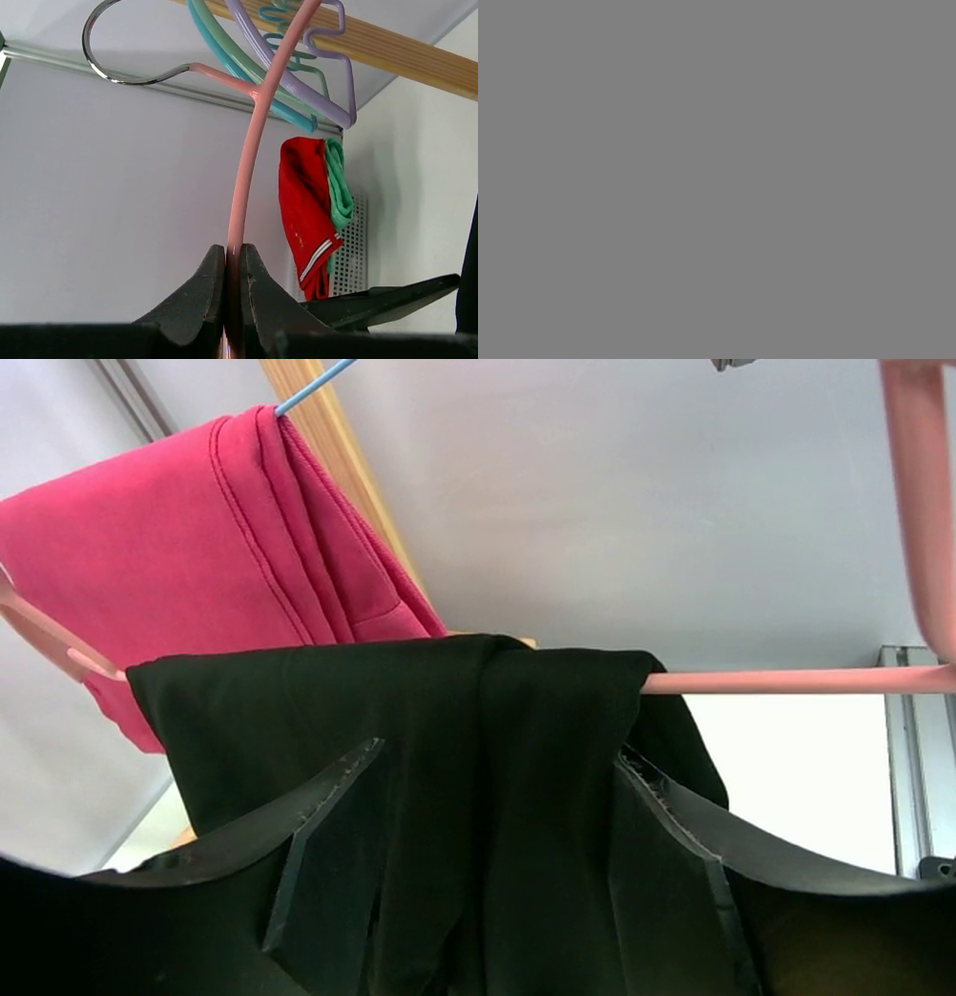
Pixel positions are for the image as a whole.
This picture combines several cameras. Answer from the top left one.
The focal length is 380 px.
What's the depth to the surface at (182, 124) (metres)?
1.049 metres
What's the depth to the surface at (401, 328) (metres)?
0.659 metres
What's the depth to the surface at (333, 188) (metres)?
0.739 metres
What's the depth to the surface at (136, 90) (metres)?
1.041 metres
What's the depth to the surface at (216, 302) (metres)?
0.085 metres
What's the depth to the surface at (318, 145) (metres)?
0.756 metres
